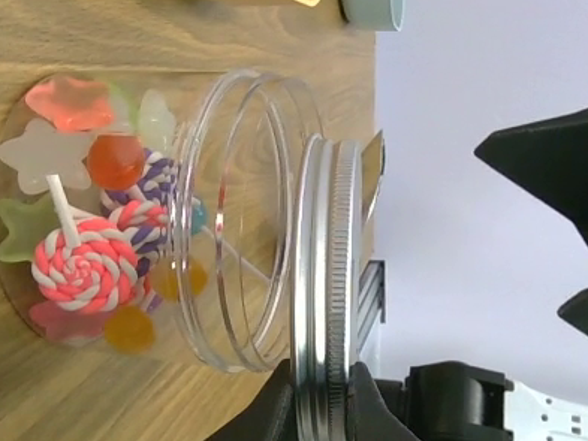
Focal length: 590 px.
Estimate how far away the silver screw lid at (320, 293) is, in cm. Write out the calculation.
Real span ≈ 1.3 cm
Edge pixels: (292, 292), (355, 295)
Span in pixels = √((355 - 292)² + (295 - 292)²) = 63 px
Depth = focal length · real span / span in pixels = 590 · 1.3 / 63 = 12.2 cm
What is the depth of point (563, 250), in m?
0.767
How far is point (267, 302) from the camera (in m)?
0.135
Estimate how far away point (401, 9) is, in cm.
53.8
